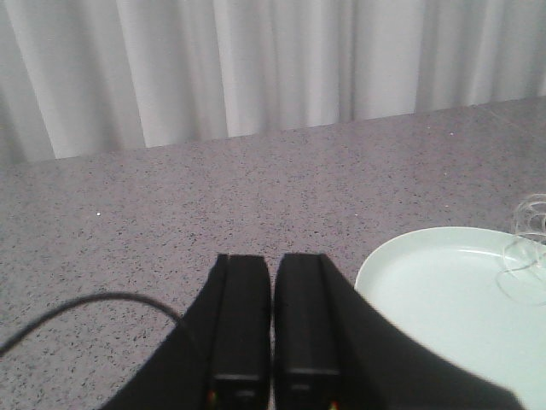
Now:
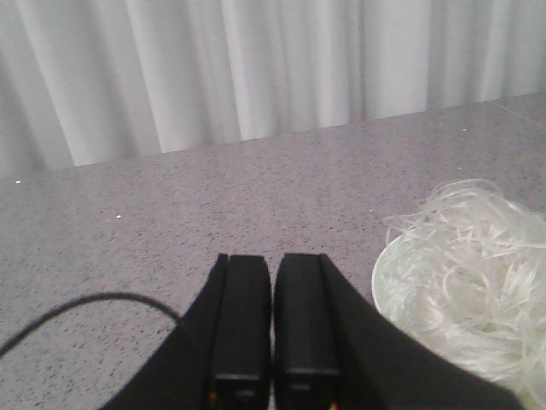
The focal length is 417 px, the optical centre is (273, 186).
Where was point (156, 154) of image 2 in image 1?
[140, 148]
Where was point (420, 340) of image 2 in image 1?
hidden
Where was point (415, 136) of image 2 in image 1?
[403, 138]
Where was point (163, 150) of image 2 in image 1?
[147, 145]
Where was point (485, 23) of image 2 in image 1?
[476, 27]
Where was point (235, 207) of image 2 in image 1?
[218, 208]
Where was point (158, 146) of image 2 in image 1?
[142, 140]
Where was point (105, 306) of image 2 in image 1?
[80, 309]
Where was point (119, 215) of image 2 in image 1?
[98, 212]
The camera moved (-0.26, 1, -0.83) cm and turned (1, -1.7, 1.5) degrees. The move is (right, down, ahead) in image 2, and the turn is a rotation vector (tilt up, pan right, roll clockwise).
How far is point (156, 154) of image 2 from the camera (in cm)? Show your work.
In image 1: (140, 148)
Lens distortion: small
Corrected for the turn = (140, 148) rotated by (-1, 1.7, -1.5) degrees = (153, 159)
Disparity in y = 159 - 154 = 5 px, too small to triangulate
Estimated depth ~ 66.3 cm
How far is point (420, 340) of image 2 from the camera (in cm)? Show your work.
In image 1: hidden, so can't triangulate
Estimated depth ~ 26.8 cm
